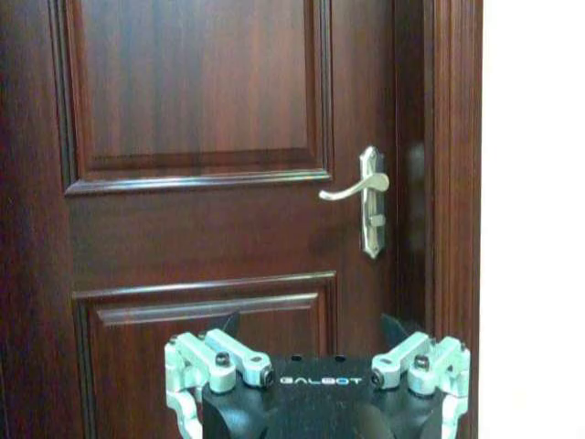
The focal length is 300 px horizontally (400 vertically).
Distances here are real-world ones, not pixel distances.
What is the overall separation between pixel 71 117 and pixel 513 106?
698 mm

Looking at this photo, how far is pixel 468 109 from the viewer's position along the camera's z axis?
42.5 cm

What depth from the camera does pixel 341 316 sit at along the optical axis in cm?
55.2

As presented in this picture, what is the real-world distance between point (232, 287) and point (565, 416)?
57.4 cm

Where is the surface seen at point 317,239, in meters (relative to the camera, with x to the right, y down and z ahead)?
(0.036, 0.021, 0.539)

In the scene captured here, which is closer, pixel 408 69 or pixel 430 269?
pixel 430 269

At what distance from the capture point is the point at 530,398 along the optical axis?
480 mm

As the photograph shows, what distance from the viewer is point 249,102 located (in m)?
0.515

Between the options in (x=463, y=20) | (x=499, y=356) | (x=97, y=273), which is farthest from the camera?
(x=97, y=273)

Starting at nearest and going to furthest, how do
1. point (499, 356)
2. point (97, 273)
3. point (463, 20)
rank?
1. point (463, 20)
2. point (499, 356)
3. point (97, 273)

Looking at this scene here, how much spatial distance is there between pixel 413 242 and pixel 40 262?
2.046ft

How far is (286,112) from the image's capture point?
0.522 m

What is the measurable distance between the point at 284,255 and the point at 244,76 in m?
0.245

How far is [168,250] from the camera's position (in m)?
0.516

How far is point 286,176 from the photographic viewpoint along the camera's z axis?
0.528 m

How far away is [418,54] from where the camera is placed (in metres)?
0.460

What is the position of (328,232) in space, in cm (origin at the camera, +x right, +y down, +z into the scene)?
(5.6, 1.2, 54.0)

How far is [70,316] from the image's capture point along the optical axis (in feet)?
1.656

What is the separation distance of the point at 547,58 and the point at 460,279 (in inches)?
11.01

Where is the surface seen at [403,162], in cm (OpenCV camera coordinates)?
(18.1, -7.9, 50.7)

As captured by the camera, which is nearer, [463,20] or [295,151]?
[463,20]

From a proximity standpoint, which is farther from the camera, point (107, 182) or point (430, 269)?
point (107, 182)

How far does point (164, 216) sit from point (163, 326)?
14.6cm
